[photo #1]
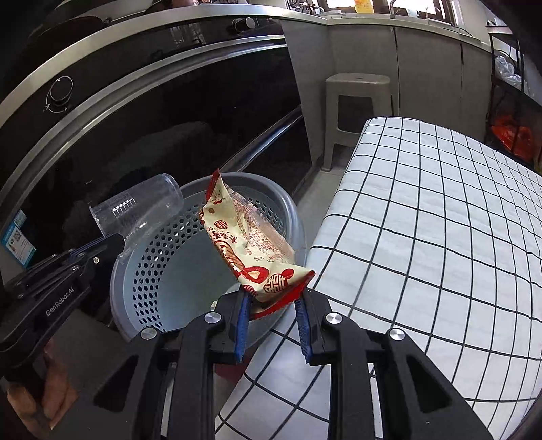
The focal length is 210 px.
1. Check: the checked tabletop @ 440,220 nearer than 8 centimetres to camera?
No
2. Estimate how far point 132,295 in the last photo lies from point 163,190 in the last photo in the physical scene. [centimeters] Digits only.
16.3
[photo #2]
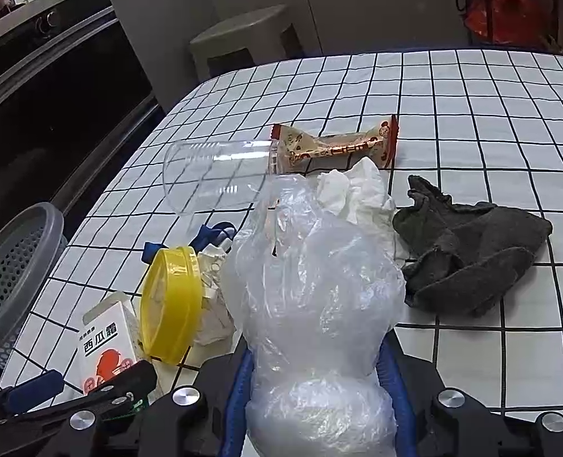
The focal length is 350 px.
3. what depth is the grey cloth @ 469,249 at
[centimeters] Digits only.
17.4
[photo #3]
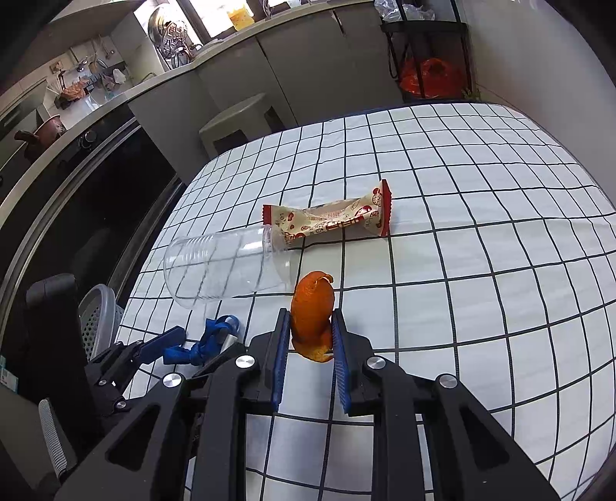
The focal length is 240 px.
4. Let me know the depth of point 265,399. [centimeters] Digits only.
6.5
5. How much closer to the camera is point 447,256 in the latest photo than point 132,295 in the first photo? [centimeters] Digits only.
7.8
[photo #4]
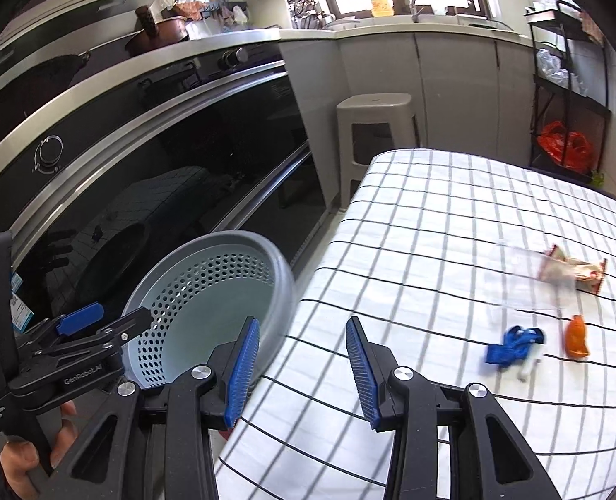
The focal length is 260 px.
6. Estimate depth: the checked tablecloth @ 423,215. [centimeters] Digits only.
32.3
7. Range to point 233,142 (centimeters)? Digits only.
53.7
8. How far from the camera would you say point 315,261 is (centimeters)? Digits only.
92.8
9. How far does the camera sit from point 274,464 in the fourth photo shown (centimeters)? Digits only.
14.9
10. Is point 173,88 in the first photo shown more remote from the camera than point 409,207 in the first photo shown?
Yes
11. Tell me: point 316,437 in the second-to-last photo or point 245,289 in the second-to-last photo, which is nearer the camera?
point 316,437 in the second-to-last photo
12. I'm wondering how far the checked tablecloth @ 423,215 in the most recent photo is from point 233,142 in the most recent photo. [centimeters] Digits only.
44.2
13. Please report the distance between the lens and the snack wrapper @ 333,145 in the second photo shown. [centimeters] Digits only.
30.5
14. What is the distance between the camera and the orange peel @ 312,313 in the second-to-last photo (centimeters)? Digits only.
11.3
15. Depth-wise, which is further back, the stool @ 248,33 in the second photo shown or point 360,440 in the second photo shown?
stool @ 248,33 in the second photo shown
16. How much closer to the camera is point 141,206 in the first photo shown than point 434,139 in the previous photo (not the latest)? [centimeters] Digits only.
7.8
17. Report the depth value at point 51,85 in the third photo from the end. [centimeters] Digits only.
60.0
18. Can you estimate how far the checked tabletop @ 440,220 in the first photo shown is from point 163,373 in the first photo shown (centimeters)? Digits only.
27.5
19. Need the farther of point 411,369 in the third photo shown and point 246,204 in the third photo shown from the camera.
point 246,204 in the third photo shown
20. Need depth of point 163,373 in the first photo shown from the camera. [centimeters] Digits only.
5.5
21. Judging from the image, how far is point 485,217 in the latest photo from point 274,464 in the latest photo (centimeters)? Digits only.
37.8
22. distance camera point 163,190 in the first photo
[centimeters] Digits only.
18.9
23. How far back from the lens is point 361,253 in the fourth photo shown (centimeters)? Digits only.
30.0
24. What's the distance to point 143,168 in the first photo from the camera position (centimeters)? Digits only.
31.9
